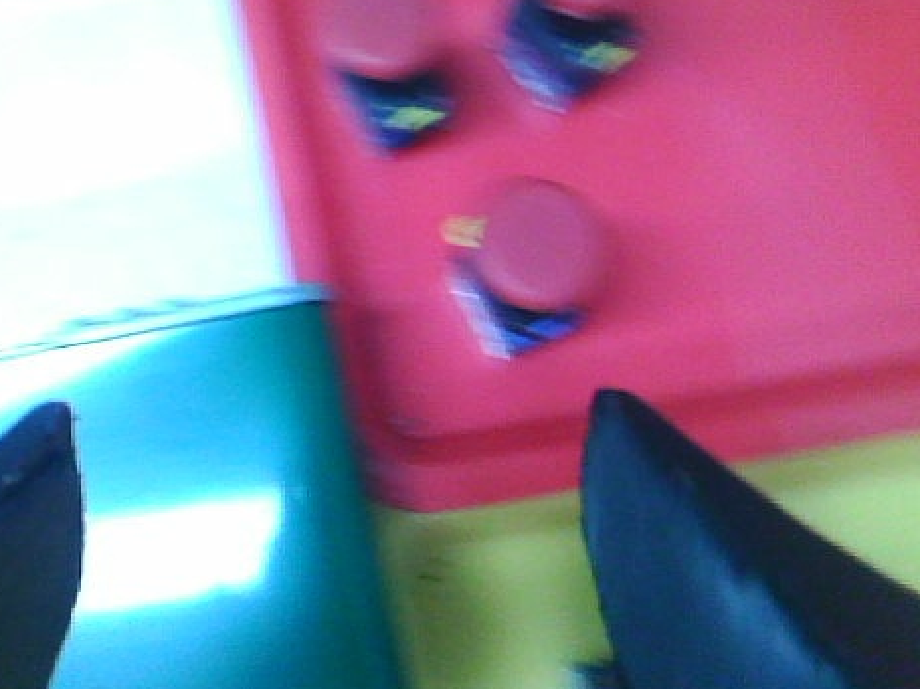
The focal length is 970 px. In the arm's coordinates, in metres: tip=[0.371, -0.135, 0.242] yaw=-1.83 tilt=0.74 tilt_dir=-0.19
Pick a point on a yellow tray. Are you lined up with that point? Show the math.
Yellow tray: at (493, 606)
Going straight down, the gripper lands at: (390, 540)
Gap right in the image ≈ 0.030 m
Gap up in the image ≈ -0.017 m
Image right, in the arm's axes = (cos(yaw), sin(yaw)) = (cos(-1.83), sin(-1.83)) = (-0.256, -0.967)
Image up, in the arm's axes = (-sin(yaw), cos(yaw)) = (0.967, -0.256)
Move = gap right * image right + gap up * image up = 0.030 * (-0.256, -0.967) + (-0.017) * (0.967, -0.256) = (-0.024, -0.025) m
Goal = tip + move = (0.371, -0.135) + (-0.024, -0.025) = (0.347, -0.160) m
Length of the move = sqrt((-0.024)^2 + (-0.025)^2) = 0.035 m
Lined up (within 0.02 m)? 0.035 >= 0.02, so no
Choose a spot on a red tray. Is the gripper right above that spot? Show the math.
Red tray: at (810, 109)
Going straight down, the gripper lands at: (390, 540)
Gap right in the image ≈ 0.158 m
Gap up in the image ≈ 0.150 m
Image right, in the arm's axes = (cos(yaw), sin(yaw)) = (cos(-1.83), sin(-1.83)) = (-0.256, -0.967)
Image up, in the arm's axes = (-sin(yaw), cos(yaw)) = (0.967, -0.256)
Move = gap right * image right + gap up * image up = 0.158 * (-0.256, -0.967) + 0.150 * (0.967, -0.256) = (0.105, -0.191) m
Goal = tip + move = (0.371, -0.135) + (0.105, -0.191) = (0.476, -0.326) m
Length of the move = sqrt(0.105^2 + (-0.191)^2) = 0.218 m
Lined up (within 0.02 m)? 0.218 >= 0.02, so no
